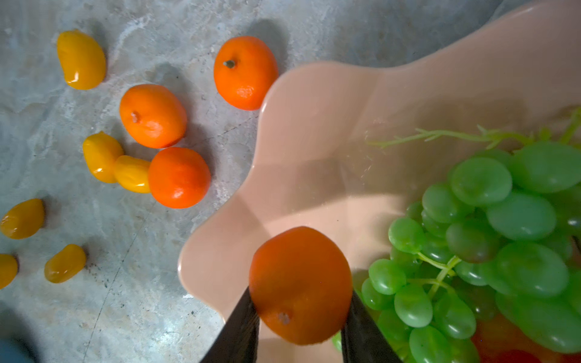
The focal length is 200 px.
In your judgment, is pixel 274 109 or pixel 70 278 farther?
pixel 70 278

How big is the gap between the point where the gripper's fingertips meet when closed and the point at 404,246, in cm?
6.7

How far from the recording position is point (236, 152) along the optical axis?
163 mm

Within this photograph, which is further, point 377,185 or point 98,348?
point 98,348

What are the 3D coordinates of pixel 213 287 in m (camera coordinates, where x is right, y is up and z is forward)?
(-0.046, -0.057, 0.115)

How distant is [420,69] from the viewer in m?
0.085

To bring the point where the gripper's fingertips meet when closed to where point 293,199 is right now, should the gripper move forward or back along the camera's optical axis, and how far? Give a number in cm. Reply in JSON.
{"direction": "forward", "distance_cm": 3.1}

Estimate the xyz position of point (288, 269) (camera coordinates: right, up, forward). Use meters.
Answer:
(-0.003, -0.029, 0.072)

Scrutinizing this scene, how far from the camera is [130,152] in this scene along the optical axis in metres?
0.178

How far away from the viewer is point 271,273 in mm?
73

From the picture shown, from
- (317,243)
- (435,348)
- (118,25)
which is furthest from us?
(118,25)

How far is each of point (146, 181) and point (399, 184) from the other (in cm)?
18.7

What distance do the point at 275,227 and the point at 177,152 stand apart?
0.086m

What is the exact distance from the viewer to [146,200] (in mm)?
184

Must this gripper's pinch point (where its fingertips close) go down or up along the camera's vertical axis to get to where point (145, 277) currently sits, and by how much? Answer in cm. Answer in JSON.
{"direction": "down", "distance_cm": 3.8}

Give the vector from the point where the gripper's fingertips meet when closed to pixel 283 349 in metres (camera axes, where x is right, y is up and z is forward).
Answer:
(-0.009, -0.058, 0.045)

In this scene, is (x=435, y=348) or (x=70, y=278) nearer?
(x=435, y=348)

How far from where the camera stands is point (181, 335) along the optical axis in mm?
200

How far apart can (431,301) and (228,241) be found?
11.7 cm

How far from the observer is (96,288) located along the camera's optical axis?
0.690ft

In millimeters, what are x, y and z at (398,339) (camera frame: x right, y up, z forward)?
(58, -84, 114)

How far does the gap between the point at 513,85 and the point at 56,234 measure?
366 mm

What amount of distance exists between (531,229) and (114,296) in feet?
1.037

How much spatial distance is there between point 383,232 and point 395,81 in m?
0.096

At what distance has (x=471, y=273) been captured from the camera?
106mm

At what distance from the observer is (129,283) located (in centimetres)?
20.1

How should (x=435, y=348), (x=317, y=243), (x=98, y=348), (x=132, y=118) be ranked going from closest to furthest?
(x=317, y=243) → (x=435, y=348) → (x=132, y=118) → (x=98, y=348)
